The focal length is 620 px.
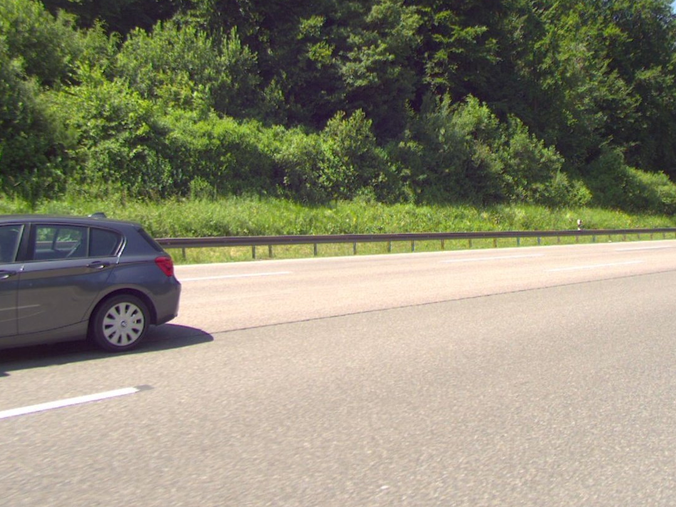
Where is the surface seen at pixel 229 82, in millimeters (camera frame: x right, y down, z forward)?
(-5377, -8154, 30296)

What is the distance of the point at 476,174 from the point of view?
38056 millimetres

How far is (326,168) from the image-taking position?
30.4 metres

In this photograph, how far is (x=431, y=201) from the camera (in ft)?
114

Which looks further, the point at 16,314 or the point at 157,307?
the point at 157,307

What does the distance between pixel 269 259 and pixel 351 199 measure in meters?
11.4

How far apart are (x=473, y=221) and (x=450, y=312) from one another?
26.1 meters

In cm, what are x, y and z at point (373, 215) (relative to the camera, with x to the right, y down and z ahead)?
(174, -179, 3035)

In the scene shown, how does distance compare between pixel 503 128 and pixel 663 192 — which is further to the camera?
pixel 663 192

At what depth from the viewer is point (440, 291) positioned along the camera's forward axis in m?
11.9

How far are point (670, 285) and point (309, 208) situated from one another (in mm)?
17119

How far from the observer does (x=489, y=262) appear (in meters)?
19.0

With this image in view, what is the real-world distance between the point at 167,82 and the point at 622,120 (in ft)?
158

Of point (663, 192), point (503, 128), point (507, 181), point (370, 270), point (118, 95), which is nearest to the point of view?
point (370, 270)

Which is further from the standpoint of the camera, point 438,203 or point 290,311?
point 438,203

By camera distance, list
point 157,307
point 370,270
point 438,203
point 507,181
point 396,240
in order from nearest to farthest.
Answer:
point 157,307
point 370,270
point 396,240
point 438,203
point 507,181

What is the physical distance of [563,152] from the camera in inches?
2095

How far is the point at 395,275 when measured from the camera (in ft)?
48.8

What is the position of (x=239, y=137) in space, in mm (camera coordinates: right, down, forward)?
(-4371, -4968, 27213)

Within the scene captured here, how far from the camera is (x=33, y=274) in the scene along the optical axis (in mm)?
6023

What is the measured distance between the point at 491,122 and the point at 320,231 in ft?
65.3

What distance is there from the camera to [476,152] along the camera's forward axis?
126ft

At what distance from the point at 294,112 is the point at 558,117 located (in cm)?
3132
